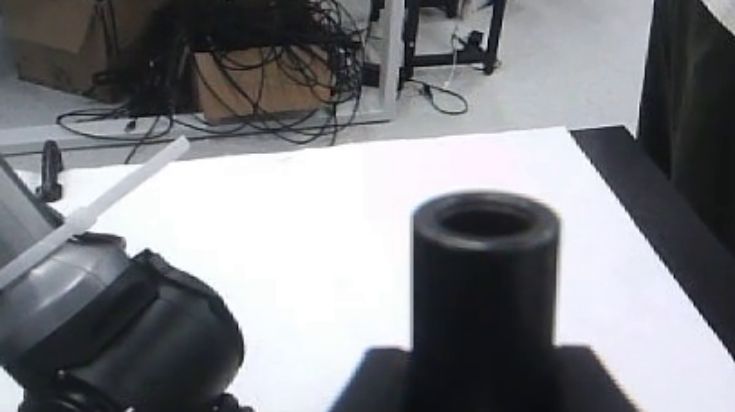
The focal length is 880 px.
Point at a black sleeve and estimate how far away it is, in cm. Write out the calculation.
Location: (483, 335)
Opposite edges: (411, 343), (552, 348)
Apparent size = √((552 − 411)² + (348 − 343)²) = 141 px
Real size ≈ 1.7 cm
Distance = focal length × real size / apparent size = 880 × 1.7 / 141 = 10.6 cm
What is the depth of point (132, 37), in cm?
209.5
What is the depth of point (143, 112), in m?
2.070
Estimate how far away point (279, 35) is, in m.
2.084
